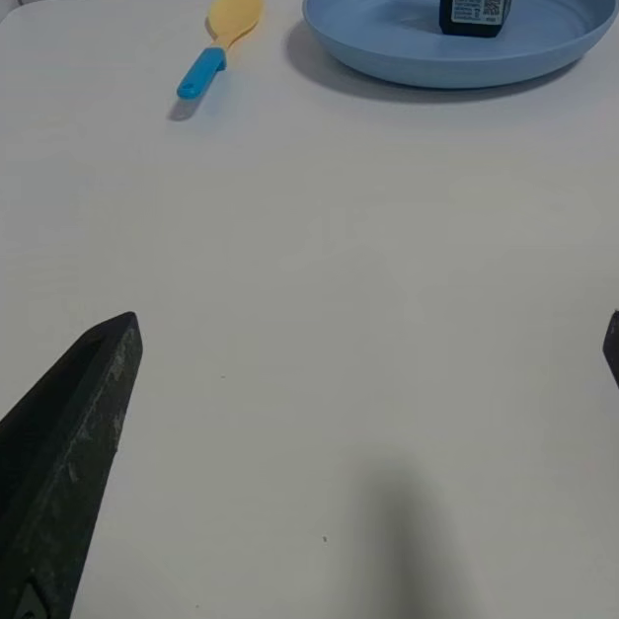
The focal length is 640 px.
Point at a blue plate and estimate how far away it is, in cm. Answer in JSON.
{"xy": [372, 22], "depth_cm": 43.8}
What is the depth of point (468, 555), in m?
0.18
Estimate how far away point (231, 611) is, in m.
0.17
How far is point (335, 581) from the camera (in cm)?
17.6
